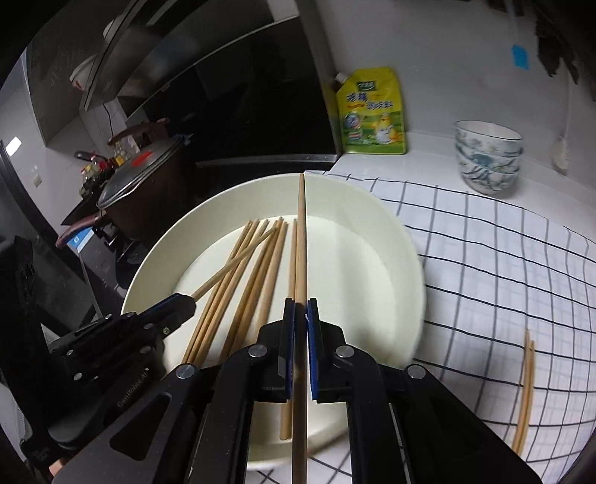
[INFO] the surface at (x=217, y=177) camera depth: 54.2 centimeters.
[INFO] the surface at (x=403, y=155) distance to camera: 38.4 centimeters.
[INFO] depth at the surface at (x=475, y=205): 23.9 centimeters.
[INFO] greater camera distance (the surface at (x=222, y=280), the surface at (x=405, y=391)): The surface at (x=222, y=280).
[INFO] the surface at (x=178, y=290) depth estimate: 26.7 centimeters.
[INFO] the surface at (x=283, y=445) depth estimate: 12.7 centimeters.
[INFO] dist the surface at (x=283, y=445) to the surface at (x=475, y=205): 34.6 centimeters.
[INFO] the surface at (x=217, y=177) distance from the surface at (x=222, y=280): 39.0 centimeters.
